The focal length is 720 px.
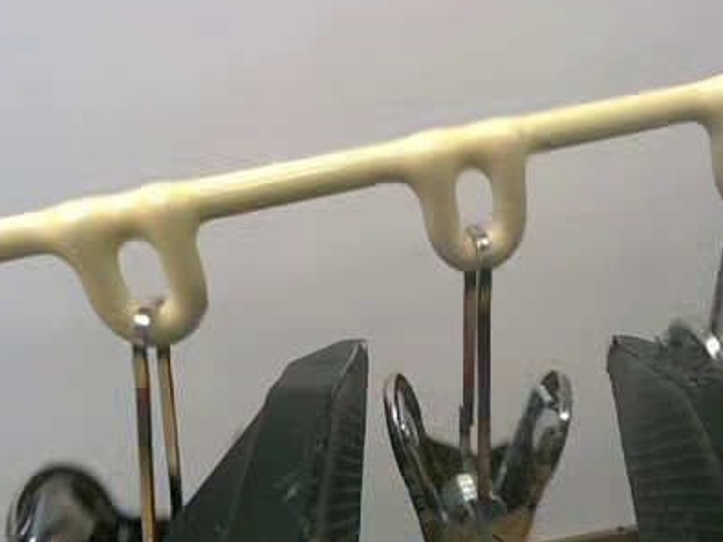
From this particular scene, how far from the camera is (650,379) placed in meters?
0.084

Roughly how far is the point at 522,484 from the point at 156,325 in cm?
6.4

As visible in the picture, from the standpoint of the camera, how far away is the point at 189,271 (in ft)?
0.387

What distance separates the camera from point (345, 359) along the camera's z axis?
0.097m

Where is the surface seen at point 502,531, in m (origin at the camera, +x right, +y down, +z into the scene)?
(0.020, 0.038, 0.103)

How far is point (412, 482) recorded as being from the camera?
10.7 cm

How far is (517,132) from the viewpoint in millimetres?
122

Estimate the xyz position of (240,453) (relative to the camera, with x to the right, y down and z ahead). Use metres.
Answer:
(-0.013, 0.019, 0.076)

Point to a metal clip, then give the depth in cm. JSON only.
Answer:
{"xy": [474, 522], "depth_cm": 10.4}

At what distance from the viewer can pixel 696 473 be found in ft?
0.226

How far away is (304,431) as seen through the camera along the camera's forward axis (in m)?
0.076

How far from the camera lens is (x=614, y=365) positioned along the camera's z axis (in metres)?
0.099

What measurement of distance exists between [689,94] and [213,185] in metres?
0.085
